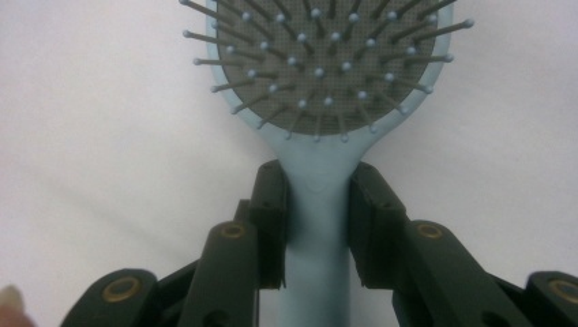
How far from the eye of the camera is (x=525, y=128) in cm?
12.4

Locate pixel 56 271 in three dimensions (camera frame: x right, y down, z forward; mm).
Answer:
(-116, 54, 147)

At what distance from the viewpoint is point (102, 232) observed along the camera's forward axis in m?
0.14

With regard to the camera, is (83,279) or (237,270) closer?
(237,270)

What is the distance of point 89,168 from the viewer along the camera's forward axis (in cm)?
14.4

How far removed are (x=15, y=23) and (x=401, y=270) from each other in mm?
204

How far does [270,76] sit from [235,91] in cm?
1.2

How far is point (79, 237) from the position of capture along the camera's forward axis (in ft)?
0.48

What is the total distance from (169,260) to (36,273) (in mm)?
72

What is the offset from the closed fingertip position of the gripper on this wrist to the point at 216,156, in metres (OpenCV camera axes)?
(-0.042, -0.010, 0.025)

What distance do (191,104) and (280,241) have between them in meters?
0.09

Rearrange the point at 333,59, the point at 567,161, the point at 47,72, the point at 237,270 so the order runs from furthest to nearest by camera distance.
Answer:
the point at 47,72, the point at 567,161, the point at 333,59, the point at 237,270

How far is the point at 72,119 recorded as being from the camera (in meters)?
0.14

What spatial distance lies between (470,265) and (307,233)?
0.04m

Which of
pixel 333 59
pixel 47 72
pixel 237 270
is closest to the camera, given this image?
pixel 237 270

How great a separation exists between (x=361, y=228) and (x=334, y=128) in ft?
0.10

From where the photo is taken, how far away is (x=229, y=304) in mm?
50

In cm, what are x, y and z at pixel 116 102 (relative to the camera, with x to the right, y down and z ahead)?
(-8.3, -2.9, 14.2)

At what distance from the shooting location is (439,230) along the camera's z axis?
0.07m

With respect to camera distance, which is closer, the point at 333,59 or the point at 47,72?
the point at 333,59

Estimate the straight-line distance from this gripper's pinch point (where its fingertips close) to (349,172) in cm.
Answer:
2.5

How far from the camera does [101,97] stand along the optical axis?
0.14 meters

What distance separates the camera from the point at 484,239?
12.7 centimetres

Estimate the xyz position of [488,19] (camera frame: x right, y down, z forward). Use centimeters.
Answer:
(8.5, -6.1, 12.5)

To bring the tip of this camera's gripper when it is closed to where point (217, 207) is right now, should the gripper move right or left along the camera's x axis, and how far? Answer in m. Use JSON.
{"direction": "left", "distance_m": 0.042}

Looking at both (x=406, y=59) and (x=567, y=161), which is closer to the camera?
(x=406, y=59)

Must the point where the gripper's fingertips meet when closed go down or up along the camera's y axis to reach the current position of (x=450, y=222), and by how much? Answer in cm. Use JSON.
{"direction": "down", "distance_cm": 1.9}
